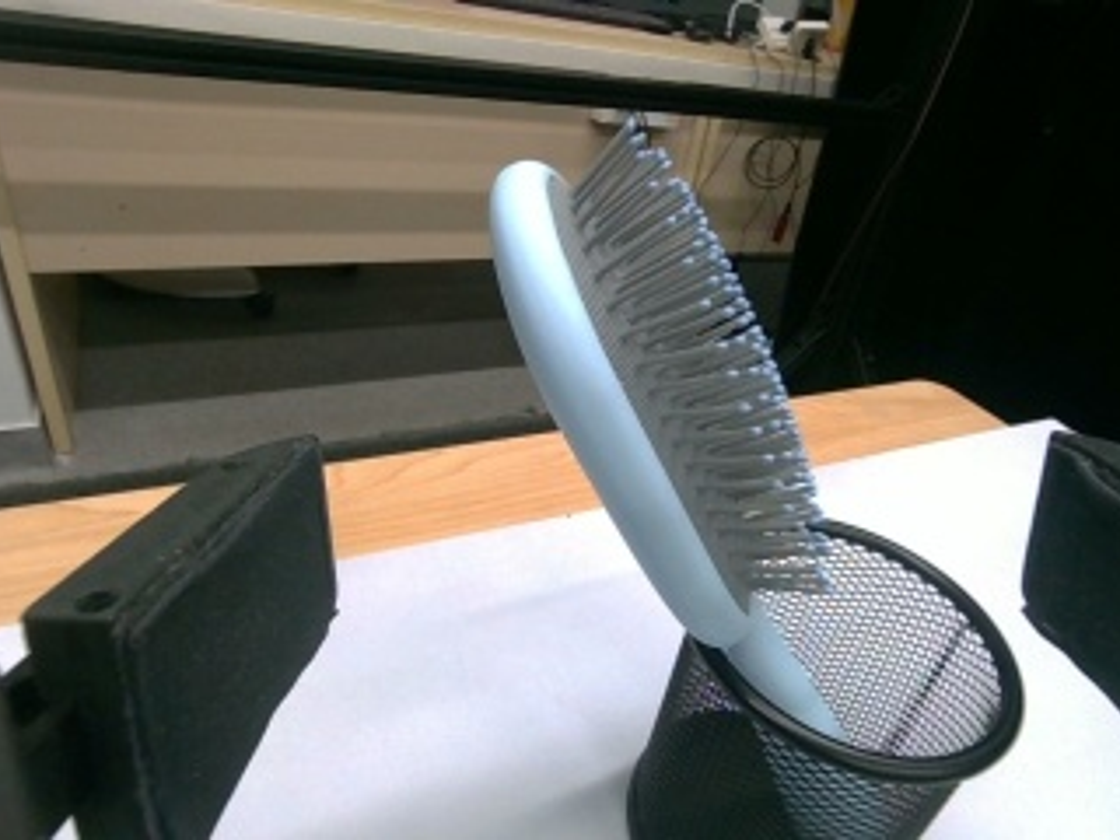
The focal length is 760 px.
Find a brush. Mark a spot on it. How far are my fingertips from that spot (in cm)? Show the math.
Where the fingertips would meet: at (666, 463), depth ~ 11.2 cm
Brush: at (642, 344), depth ~ 14.0 cm
Forward = object depth - fingertip depth = 14.0 - 11.2 = 2.8 cm
Right of the fingertips ~ -0.2 cm
Down from the fingertips ~ -2.0 cm
Total distance = sqrt(forward**2 + right**2 + down**2) = sqrt(2.8**2 + (-0.2)**2 + (-2.0)**2) = 3.4 cm
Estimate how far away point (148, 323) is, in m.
1.637
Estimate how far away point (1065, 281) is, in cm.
127.5
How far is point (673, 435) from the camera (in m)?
0.143
